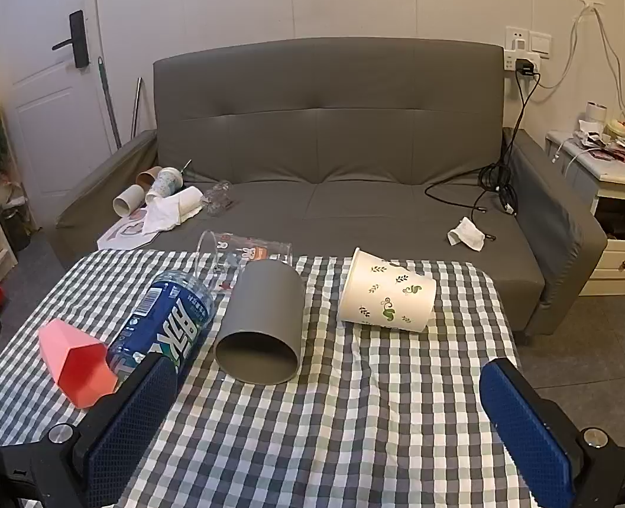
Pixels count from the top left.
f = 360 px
[INFO] proximity winner the pink cup at 79,363 vs pixel 357,96: the pink cup at 79,363
[INFO] nearer item, pixel 279,126 vs the grey cup at 262,322: the grey cup at 262,322
[INFO] closest to lens, pixel 116,489 or the paper cup at 387,293: pixel 116,489
[INFO] camera depth of pixel 432,52: 35.9 inches
